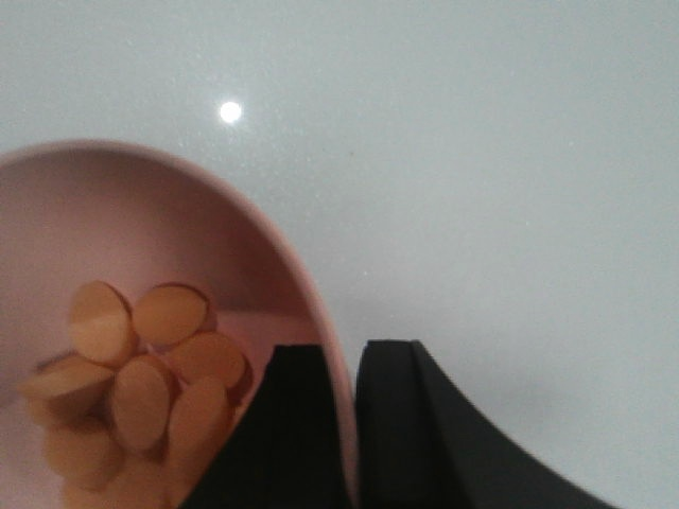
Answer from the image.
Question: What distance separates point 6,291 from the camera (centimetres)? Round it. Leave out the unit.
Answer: 15

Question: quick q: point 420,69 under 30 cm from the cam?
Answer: yes

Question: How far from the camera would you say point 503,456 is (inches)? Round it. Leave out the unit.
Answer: 3

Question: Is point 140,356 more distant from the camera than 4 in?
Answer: yes

